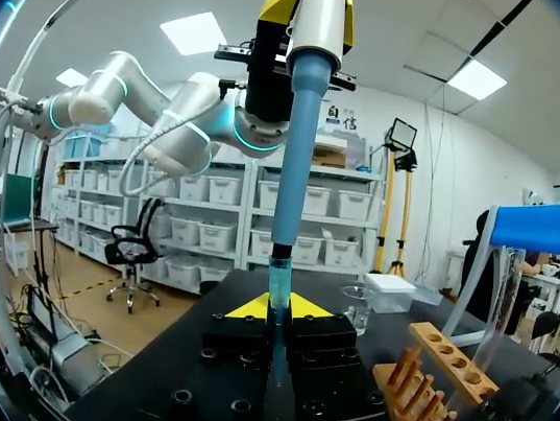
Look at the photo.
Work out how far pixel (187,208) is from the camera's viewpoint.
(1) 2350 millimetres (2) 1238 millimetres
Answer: 1
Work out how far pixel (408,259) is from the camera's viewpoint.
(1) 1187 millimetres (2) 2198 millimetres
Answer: 2
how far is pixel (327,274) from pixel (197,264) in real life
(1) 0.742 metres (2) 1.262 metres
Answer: 2
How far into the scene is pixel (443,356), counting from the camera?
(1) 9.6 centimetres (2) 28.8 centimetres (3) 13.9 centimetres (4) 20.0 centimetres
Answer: 3
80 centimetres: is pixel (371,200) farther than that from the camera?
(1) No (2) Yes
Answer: 2
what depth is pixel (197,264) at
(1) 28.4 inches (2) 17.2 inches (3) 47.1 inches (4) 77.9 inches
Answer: 4
